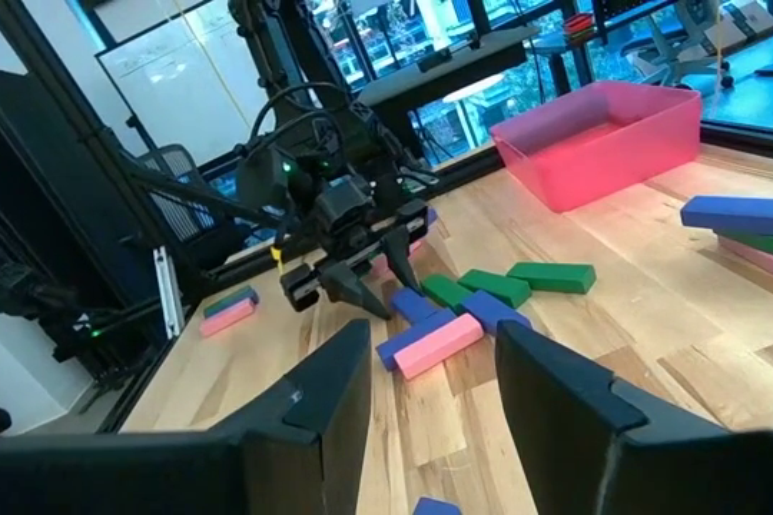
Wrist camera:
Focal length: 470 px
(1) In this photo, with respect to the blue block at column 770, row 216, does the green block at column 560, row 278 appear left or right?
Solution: left
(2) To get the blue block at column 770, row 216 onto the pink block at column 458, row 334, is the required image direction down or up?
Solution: down
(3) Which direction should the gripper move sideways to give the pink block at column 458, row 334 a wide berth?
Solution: left
